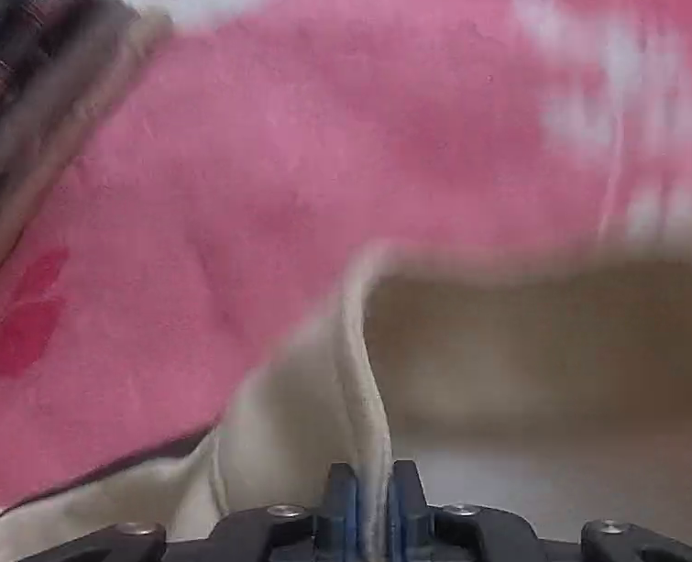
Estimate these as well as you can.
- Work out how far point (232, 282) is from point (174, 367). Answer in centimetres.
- approximately 4.1 cm
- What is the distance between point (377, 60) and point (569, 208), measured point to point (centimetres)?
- approximately 13.9 cm
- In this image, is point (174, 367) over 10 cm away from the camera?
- yes
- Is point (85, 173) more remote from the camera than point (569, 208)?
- yes
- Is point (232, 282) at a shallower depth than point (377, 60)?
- yes
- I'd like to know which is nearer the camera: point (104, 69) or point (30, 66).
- point (30, 66)
